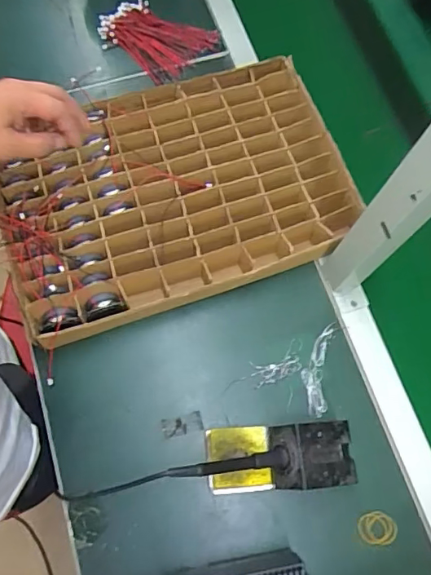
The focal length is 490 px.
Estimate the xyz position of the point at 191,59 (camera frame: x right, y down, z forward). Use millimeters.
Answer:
(-39, -360, 766)

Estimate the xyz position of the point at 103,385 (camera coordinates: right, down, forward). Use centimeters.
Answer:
(-14.2, 12.4, 61.8)

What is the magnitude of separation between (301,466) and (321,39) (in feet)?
4.164

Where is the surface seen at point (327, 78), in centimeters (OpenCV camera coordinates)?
(34.7, -65.0, 152.0)

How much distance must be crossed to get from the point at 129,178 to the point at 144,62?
0.245 metres

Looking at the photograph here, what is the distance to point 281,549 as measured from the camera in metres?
0.575

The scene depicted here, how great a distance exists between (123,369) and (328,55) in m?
1.230

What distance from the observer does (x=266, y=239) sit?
636 mm

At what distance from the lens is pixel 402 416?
634mm

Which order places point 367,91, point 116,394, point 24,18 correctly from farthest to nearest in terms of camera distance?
point 367,91 → point 24,18 → point 116,394

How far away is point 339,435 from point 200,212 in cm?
31.7

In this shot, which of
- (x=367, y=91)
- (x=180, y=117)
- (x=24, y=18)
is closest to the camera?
(x=180, y=117)

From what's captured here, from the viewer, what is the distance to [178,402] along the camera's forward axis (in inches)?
24.29

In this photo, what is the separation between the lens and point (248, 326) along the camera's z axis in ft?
2.124

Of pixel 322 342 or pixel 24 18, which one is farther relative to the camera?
pixel 24 18

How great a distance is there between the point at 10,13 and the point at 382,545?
958 mm

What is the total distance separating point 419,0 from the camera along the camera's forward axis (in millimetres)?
858

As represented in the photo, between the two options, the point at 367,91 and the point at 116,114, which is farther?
the point at 367,91

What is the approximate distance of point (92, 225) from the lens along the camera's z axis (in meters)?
0.617

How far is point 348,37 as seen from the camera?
1.368m

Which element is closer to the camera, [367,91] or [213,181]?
[213,181]

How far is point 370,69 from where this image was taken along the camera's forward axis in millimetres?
1430

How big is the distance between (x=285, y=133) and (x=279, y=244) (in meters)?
0.166
